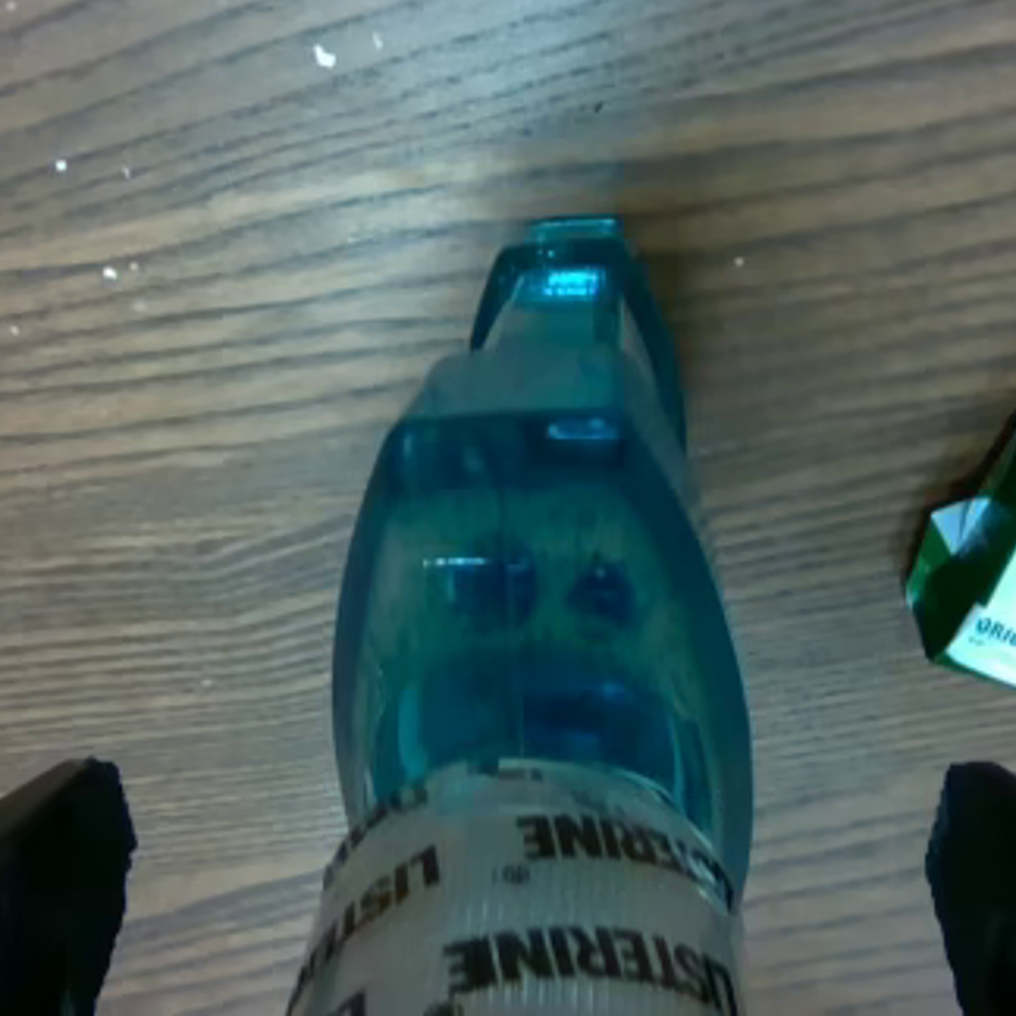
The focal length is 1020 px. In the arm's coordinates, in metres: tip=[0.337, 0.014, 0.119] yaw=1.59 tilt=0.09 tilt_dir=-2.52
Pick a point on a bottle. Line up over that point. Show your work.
Bottle: pixel (534, 876)
Where the gripper would land: (550, 405)
Gap right in the image ≈ 0.003 m
Gap up in the image ≈ 0.018 m, after correcting for the viewing angle (in raw pixels, the point is below the landing spot)
Image right, in the arm's axes = (cos(yaw), sin(yaw)) = (cos(1.59), sin(1.59)) = (-0.019, 1.000)
Image up, in the arm's axes = (-sin(yaw), cos(yaw)) = (-1.000, -0.019)
Move = gap right × image right + gap up × image up = 0.003 × (-0.019, 1.000) + 0.018 × (-1.000, -0.019) = (-0.018, 0.003) m
New position = tip + move = (0.337, 0.014) + (-0.018, 0.003) = (0.319, 0.017) m
Length of the move = √((-0.018)² + 0.003²) = 0.018 m
Lined up already (within 0.02 m)? 0.018 < 0.02, so yes
